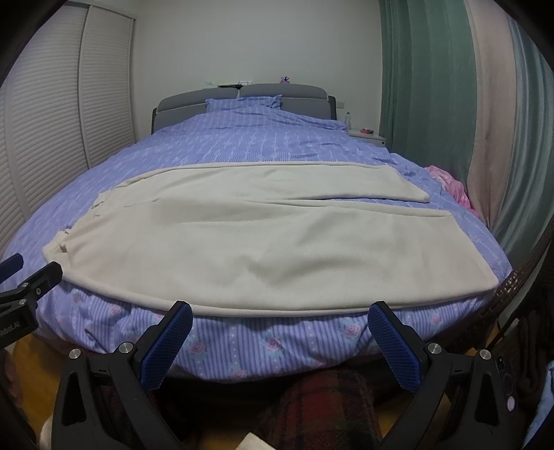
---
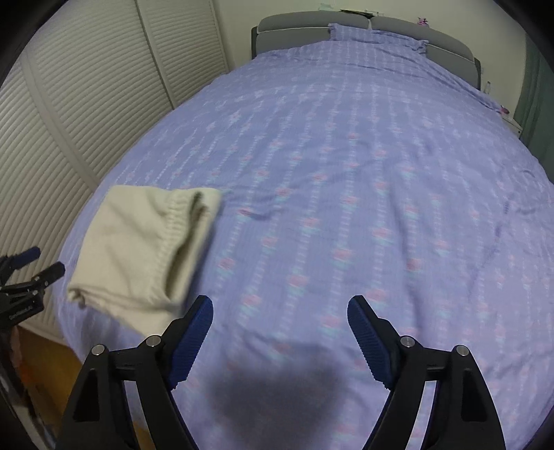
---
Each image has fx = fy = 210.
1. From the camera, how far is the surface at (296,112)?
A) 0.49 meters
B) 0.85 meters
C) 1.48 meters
A
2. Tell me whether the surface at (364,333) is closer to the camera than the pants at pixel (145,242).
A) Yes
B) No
A
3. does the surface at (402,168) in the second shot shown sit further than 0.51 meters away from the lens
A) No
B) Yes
A
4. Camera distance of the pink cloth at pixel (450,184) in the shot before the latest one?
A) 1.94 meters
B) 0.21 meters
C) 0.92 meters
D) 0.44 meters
C
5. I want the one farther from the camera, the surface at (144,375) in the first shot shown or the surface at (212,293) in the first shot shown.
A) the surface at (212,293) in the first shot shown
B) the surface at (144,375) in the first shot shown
A
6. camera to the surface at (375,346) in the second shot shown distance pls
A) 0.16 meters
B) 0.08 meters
B
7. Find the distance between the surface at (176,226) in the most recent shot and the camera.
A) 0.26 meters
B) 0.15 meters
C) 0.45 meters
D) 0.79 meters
A
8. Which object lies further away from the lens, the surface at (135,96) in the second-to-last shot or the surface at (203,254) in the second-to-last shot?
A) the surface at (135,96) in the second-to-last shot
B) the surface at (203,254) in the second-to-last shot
A
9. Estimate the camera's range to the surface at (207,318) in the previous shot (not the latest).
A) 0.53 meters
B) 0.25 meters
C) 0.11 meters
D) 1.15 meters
B
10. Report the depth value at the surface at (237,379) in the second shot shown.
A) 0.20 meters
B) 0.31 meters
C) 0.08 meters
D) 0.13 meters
A
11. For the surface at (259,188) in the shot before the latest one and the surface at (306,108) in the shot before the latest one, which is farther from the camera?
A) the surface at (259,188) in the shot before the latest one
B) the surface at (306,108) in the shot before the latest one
B
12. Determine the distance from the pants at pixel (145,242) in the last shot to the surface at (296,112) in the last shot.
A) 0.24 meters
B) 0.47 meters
B
